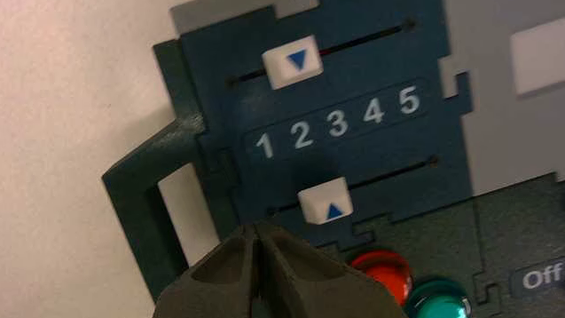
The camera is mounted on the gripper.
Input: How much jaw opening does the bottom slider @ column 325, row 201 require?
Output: 1.9 centimeters
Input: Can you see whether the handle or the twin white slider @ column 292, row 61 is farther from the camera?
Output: The handle
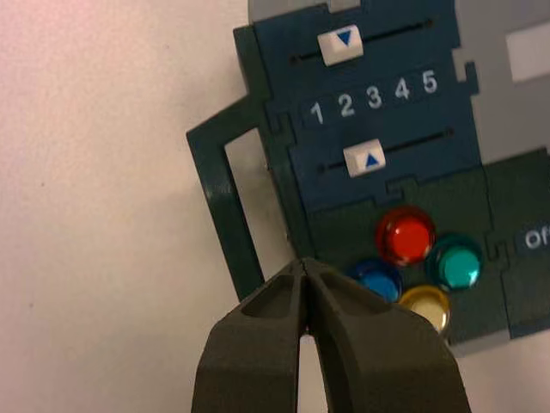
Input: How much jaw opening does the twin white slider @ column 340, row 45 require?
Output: 1.9 centimeters
